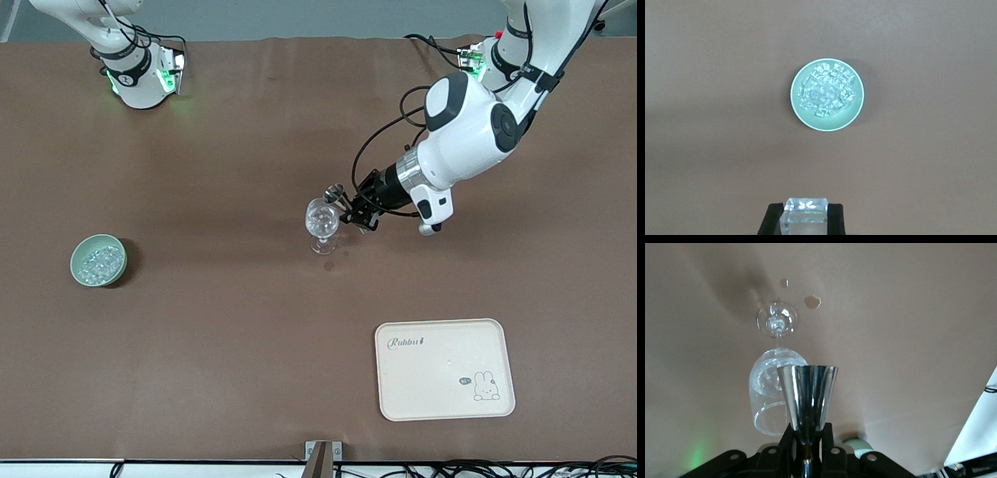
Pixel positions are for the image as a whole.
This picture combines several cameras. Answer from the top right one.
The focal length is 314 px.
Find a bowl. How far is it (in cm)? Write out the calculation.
Position in the image: (828, 95)
Edge pixels: (790, 95), (863, 95)
Size in pixels = 863 - 790 = 73 px
Real size: about 13.6 cm
Depth = focal length * real size / size in pixels = 314 * 13.6 / 73 = 58.5 cm
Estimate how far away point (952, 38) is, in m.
0.608
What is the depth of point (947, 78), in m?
0.622
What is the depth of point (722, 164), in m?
0.652
